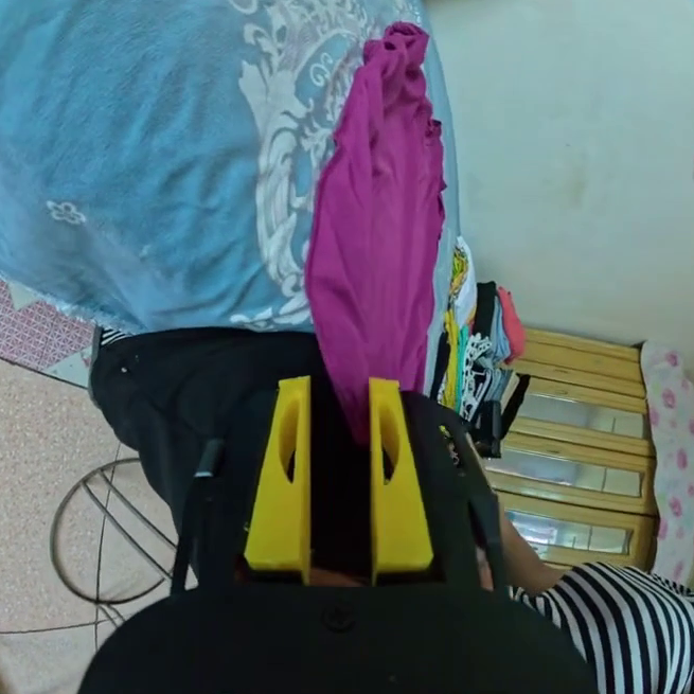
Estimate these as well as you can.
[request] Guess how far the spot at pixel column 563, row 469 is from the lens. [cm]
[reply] 186.4 cm.
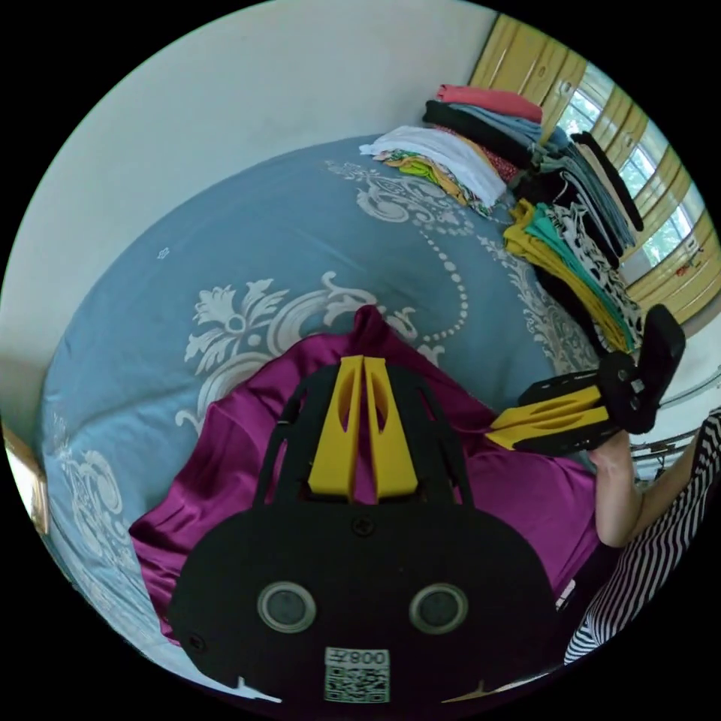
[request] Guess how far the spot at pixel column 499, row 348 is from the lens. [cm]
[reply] 34.5 cm.
